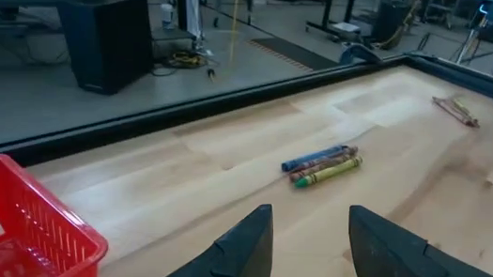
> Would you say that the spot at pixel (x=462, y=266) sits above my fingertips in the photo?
No.
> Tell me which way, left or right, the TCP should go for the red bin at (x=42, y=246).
That's left.
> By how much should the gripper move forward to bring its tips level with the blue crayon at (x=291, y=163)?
About 19.2 centimetres along the axis.
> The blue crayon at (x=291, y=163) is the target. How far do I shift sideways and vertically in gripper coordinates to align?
Shift 0.4 centimetres to the left and 4.7 centimetres down.
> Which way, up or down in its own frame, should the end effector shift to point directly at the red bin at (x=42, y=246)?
For pointing at the red bin at (x=42, y=246), the required vertical shift in the gripper frame is down.
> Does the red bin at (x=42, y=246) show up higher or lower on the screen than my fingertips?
In the photo, the red bin at (x=42, y=246) appears lower than the fingertips.
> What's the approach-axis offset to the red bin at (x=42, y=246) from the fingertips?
The red bin at (x=42, y=246) is 5.8 centimetres ahead.
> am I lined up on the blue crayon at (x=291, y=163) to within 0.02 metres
no
